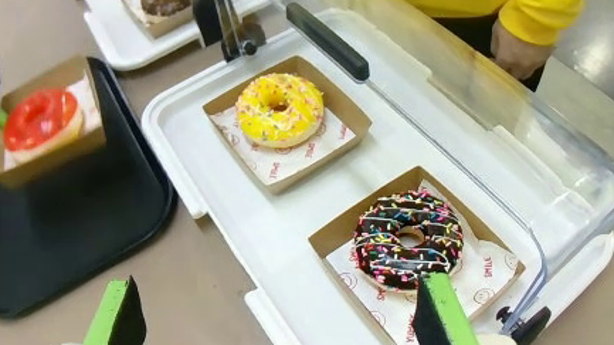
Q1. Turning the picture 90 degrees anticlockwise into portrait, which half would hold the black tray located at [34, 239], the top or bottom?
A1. bottom

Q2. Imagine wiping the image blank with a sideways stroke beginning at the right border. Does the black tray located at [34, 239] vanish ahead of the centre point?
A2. no

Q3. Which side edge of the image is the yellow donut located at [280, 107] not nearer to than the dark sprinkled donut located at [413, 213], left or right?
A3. right

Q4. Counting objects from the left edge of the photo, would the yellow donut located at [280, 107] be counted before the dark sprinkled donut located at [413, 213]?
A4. yes

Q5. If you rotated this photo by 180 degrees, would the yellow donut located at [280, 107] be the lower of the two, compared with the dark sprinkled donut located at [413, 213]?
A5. yes

